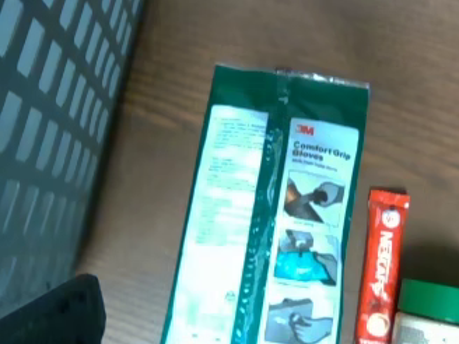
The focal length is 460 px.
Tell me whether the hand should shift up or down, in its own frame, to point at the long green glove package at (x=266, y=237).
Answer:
down
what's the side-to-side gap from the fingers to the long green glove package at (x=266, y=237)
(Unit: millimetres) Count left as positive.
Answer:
19
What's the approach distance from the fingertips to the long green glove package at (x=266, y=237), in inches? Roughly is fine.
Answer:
9
